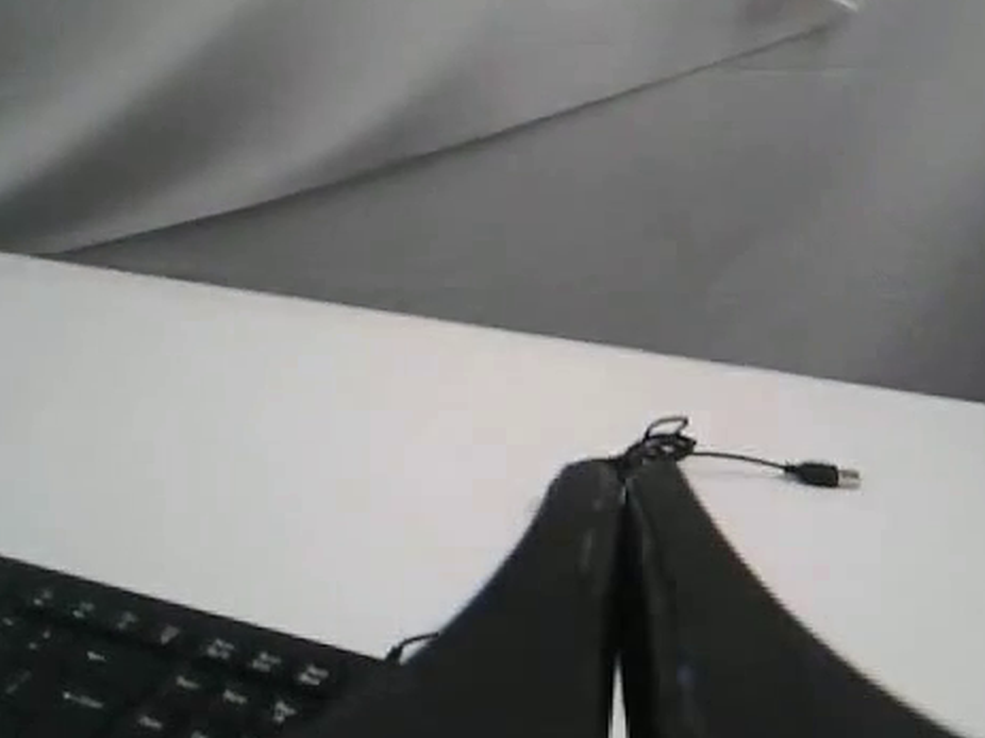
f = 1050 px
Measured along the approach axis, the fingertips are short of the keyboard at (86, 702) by 19 cm.
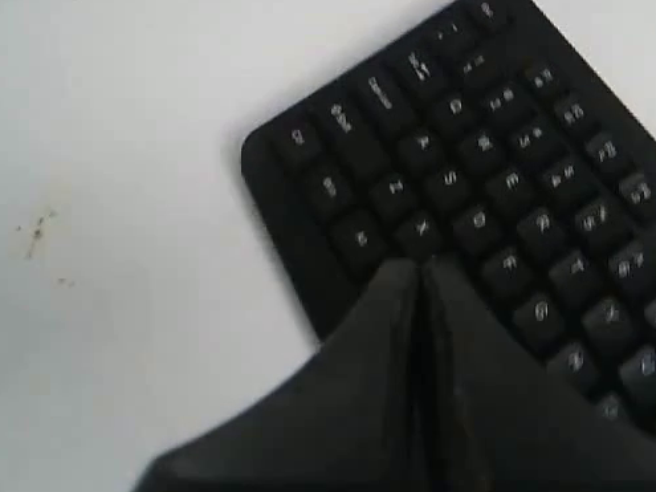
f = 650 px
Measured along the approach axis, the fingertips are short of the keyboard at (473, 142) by 14 cm.
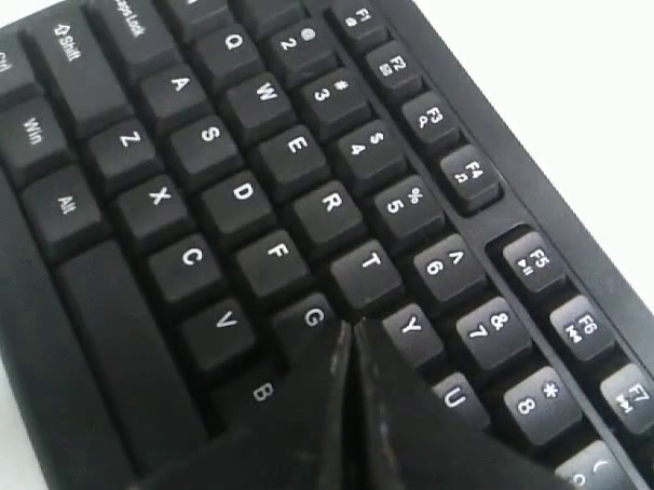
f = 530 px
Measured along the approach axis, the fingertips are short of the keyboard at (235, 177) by 3 cm.
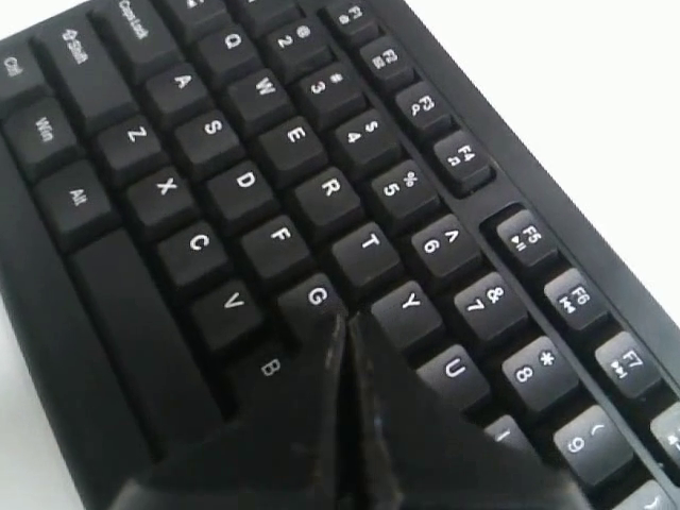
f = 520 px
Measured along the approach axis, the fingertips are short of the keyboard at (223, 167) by 4 cm.
